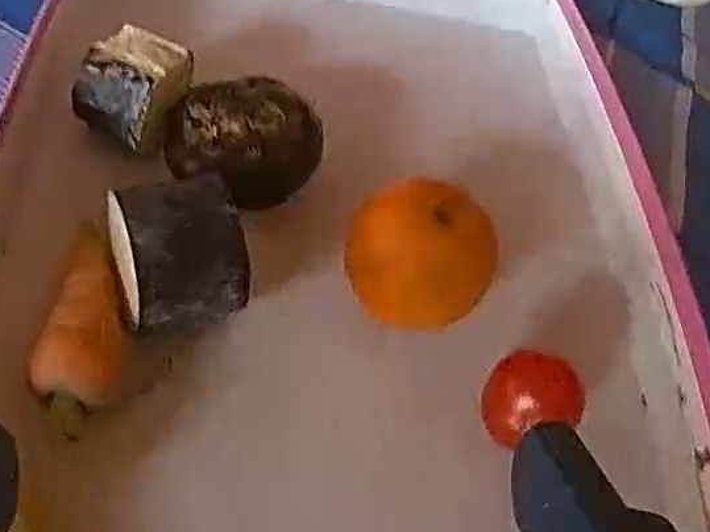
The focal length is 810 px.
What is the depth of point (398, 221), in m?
0.193
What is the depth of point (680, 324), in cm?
19.6
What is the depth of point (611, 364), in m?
0.212
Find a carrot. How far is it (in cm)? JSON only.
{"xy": [74, 364], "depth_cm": 16.8}
